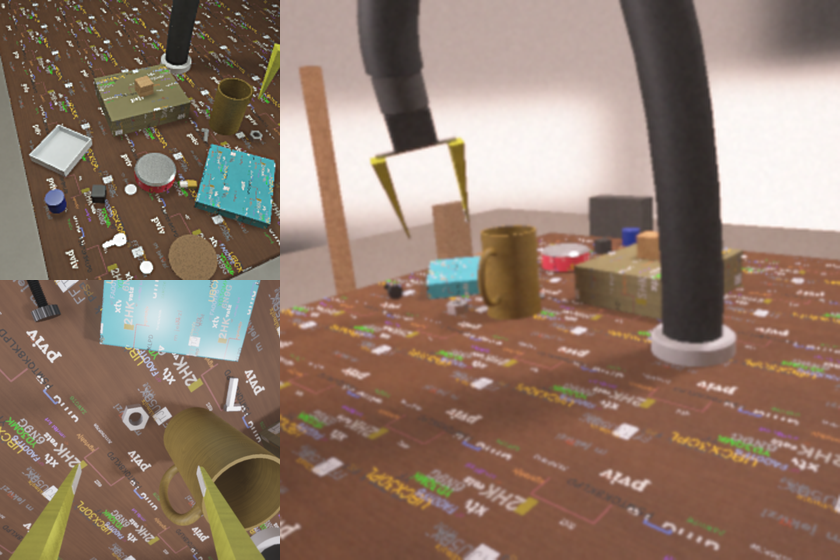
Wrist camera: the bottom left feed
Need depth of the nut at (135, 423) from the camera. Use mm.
256 millimetres.
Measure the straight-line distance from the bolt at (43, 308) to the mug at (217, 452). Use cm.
18.6 centimetres.
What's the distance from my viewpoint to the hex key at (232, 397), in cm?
26.3 centimetres.
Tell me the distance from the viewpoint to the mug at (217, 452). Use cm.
17.9 centimetres.
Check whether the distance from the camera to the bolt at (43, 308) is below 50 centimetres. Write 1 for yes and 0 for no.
1
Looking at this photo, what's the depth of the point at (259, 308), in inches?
9.5 inches.
